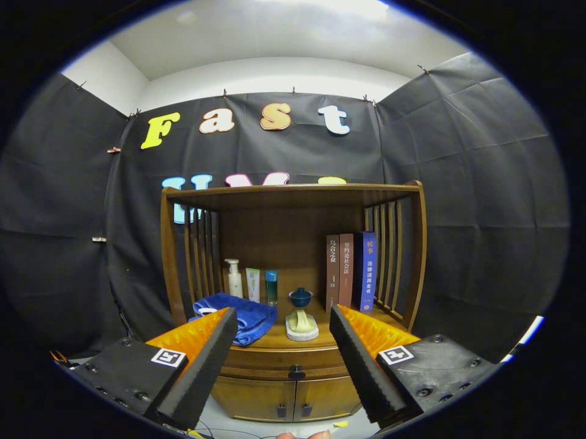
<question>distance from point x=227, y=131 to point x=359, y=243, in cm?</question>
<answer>110.0 cm</answer>
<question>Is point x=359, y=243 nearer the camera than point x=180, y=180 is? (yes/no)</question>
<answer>yes</answer>
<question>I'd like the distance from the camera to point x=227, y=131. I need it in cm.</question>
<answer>111.5 cm</answer>
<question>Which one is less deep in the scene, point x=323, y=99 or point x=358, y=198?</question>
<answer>point x=358, y=198</answer>
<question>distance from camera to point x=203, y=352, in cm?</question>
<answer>6.9 cm</answer>
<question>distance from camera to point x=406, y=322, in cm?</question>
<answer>34.6 cm</answer>
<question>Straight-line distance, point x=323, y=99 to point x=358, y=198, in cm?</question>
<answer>123.4 cm</answer>
